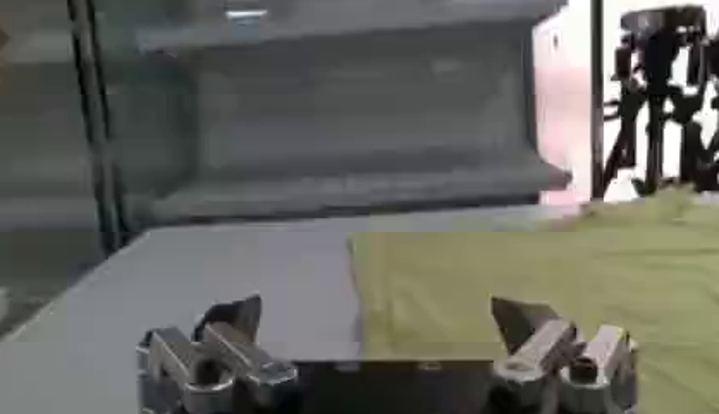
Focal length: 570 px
Question: The spot at (92, 365) or the spot at (523, 105): which one is farther away from the camera?
Answer: the spot at (523, 105)

Question: What depth would a depth sensor at the camera report for the spot at (554, 9) in m?
Answer: approx. 1.1 m

Question: Depth comparison between the spot at (716, 28) and the spot at (375, 243): which is farther?
Answer: the spot at (716, 28)

Question: Depth of the spot at (456, 126) from the viewer in m?
Answer: approx. 1.5 m

Question: Say the depth of the spot at (542, 42). Report lengths in m.
Answer: approx. 1.5 m

